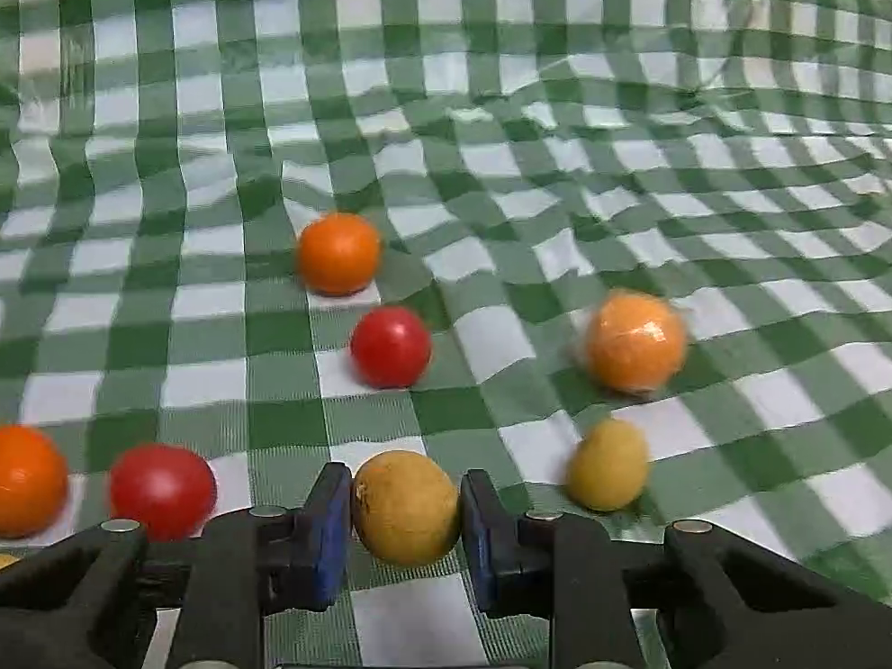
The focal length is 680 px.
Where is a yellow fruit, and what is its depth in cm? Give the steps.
Position in the image: (407, 508)
Opposite edges: (406, 450), (406, 567)
Size in the image = 567 - 450 = 117 px
Real size ≈ 2.4 cm
Depth = focal length · real size / size in the image = 680 · 2.4 / 117 = 13.9 cm
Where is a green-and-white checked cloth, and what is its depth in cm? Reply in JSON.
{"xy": [504, 38], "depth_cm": 47.3}
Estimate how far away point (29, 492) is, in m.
0.176
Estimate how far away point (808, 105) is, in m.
0.516
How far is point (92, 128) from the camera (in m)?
0.414
